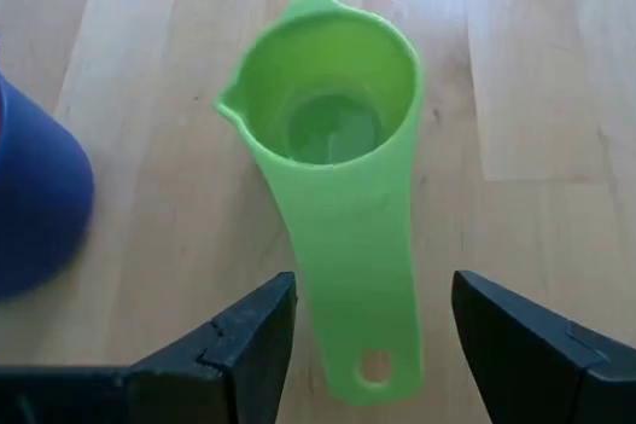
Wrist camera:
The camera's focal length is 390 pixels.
- Is the gripper pointing at the green measuring cup at pixel <327, 109> tightly enough, meaning within 3 cm? Answer in JSON.
- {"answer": false}
- Quick check: fingertips to the green measuring cup at pixel <327, 109>, along the approach axis, how far? Use cm. Answer in JSON.
- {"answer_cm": 7}
